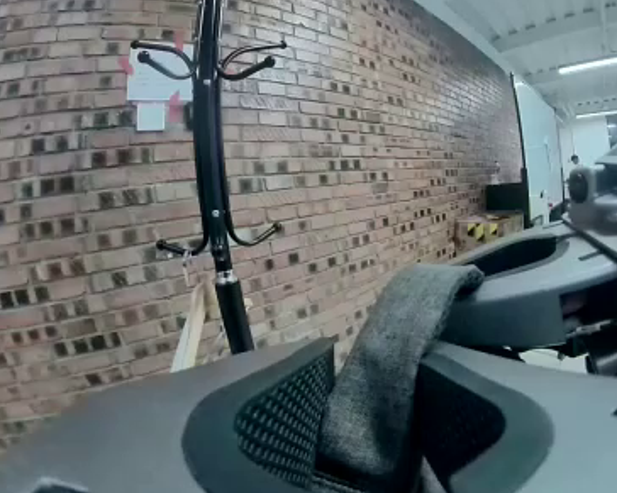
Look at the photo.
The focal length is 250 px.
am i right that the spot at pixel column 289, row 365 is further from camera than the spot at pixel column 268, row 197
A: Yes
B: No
B: No
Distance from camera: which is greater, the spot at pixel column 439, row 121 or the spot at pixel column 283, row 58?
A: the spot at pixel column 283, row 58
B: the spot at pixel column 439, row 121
B: the spot at pixel column 439, row 121
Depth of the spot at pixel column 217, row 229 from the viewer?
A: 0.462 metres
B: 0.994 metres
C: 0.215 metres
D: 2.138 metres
A: 0.462 metres
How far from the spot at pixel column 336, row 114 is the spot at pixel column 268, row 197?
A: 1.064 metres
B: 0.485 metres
B: 0.485 metres
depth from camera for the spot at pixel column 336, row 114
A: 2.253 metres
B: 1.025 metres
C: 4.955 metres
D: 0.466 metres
B: 1.025 metres
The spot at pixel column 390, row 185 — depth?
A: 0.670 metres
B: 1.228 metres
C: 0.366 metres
B: 1.228 metres
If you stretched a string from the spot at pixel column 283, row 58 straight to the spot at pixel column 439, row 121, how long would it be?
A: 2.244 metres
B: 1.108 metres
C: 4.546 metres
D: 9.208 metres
B: 1.108 metres
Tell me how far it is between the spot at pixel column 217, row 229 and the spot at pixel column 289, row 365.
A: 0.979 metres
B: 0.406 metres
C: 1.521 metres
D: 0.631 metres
B: 0.406 metres
